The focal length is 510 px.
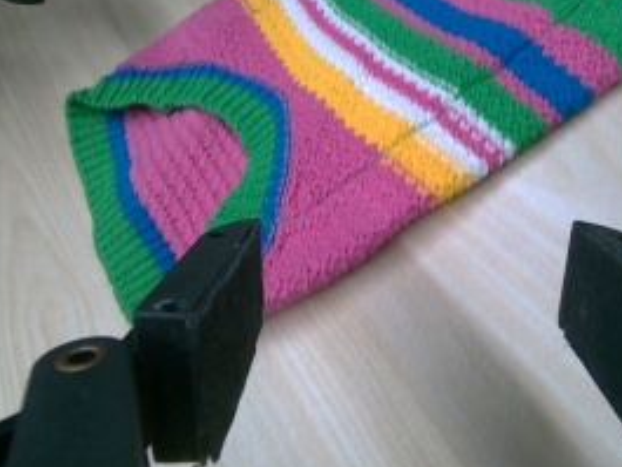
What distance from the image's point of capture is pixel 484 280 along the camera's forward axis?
0.147 m

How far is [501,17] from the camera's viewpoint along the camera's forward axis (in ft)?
0.582

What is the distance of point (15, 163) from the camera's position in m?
0.253

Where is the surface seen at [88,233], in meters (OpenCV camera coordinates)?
(-0.088, 0.000, 0.213)

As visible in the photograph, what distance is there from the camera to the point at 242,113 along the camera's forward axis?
0.667ft

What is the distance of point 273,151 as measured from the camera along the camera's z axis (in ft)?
0.610

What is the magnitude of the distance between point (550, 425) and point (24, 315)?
186 mm

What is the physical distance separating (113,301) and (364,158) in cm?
10.4

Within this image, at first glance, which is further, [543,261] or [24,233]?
[24,233]

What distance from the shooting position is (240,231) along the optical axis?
0.095 meters

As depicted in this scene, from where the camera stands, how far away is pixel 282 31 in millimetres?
221

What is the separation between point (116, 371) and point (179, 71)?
0.187 m

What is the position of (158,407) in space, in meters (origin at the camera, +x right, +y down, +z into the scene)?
(-0.020, 0.023, 0.071)

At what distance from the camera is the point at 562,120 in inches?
6.19

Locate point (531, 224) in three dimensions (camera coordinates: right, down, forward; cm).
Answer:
(6.7, -0.3, 14.9)

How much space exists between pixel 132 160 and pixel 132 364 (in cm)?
16.6

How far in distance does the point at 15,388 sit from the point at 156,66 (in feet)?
0.461

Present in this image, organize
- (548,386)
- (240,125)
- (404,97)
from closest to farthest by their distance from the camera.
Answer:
(548,386) → (404,97) → (240,125)

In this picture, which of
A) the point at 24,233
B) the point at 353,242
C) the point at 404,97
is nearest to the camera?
the point at 353,242

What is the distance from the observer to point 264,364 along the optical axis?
0.160m

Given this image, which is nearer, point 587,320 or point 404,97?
point 587,320

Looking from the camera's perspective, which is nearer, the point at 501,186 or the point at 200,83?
the point at 501,186

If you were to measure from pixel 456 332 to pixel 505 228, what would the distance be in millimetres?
36
